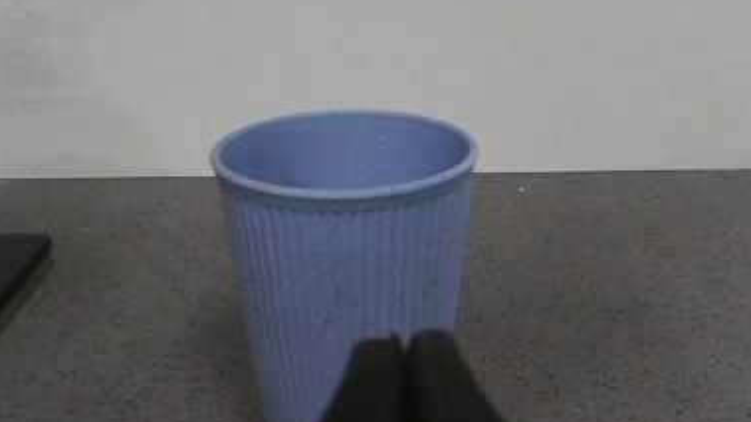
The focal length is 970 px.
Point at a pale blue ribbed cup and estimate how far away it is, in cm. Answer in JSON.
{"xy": [347, 205], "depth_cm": 25.8}
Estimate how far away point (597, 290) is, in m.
0.44
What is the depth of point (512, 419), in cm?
34.4
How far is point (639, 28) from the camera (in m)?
0.57
